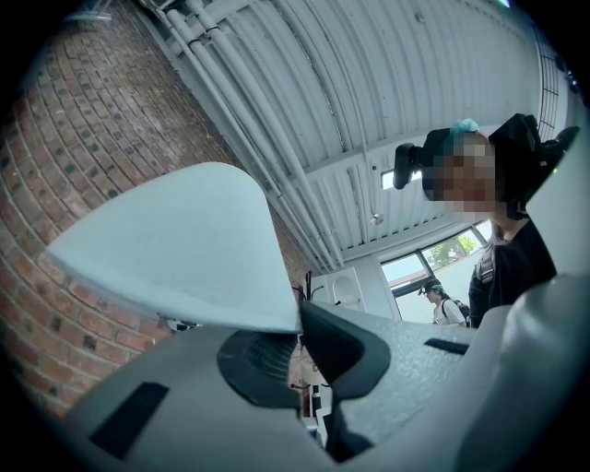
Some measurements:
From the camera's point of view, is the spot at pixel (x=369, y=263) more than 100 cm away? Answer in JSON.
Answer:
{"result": true}
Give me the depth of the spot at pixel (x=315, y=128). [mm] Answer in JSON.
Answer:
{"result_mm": 1244}
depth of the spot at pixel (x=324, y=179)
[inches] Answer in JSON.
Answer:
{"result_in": 65.7}
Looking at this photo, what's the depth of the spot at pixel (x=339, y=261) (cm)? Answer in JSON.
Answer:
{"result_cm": 226.4}
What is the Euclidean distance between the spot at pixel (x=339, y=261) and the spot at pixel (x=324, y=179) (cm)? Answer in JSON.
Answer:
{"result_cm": 134.8}
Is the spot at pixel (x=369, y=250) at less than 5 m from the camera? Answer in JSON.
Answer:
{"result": true}
